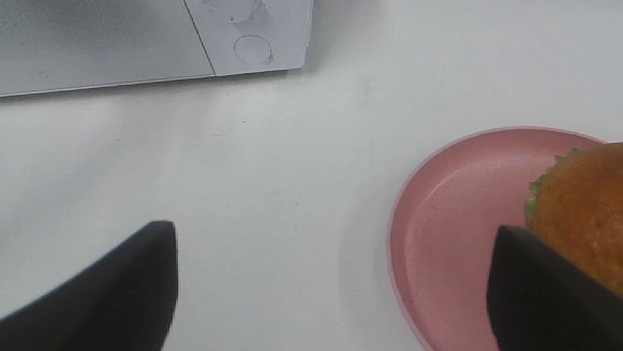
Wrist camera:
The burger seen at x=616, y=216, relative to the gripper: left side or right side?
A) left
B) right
B) right
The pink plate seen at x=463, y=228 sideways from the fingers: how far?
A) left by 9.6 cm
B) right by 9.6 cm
B) right by 9.6 cm
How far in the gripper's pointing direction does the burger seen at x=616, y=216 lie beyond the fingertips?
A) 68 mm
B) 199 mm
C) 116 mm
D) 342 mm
C) 116 mm
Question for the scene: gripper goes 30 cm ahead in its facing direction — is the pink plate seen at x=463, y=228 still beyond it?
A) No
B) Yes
A) No
